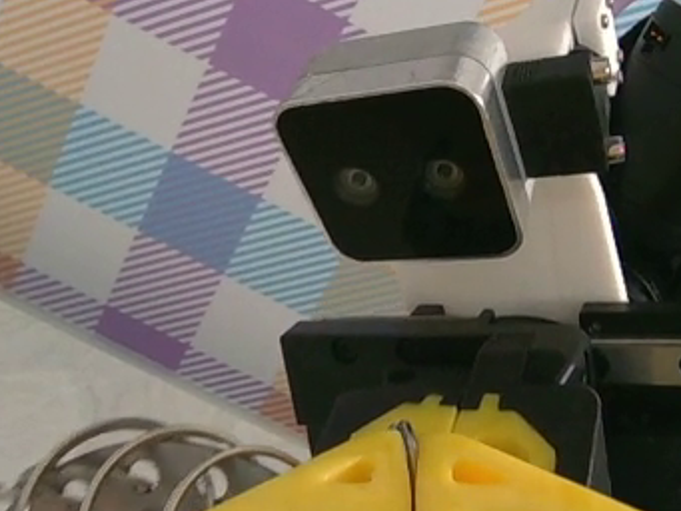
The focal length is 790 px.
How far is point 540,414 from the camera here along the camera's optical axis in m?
0.14

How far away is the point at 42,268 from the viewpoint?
2.525 ft

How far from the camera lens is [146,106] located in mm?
678

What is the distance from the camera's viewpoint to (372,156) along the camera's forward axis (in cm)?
15.2

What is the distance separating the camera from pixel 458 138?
143 millimetres

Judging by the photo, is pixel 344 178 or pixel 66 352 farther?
pixel 66 352

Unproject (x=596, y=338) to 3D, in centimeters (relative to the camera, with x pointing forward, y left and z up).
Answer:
(16.5, -5.5, -1.8)

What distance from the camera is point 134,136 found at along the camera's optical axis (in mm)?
693

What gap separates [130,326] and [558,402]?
68.6 cm

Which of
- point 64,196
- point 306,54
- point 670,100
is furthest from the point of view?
point 64,196

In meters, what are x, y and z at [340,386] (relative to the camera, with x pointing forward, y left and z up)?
(0.183, 0.000, -0.029)

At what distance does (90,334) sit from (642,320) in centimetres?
70.0

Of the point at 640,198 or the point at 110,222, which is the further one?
the point at 110,222

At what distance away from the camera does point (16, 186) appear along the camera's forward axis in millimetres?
736

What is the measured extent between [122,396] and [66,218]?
0.588ft

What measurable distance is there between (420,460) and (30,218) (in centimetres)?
72.8

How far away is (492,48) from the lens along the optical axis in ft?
0.46

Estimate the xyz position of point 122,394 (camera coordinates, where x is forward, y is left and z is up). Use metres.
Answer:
(0.675, 0.177, -0.113)

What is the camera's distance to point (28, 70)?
2.241 ft

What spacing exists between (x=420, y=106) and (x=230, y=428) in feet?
1.97

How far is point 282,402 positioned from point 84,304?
21.2cm

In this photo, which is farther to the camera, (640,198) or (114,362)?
(114,362)

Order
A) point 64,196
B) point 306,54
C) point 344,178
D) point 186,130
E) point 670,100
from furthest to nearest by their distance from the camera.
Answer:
point 64,196
point 186,130
point 306,54
point 670,100
point 344,178
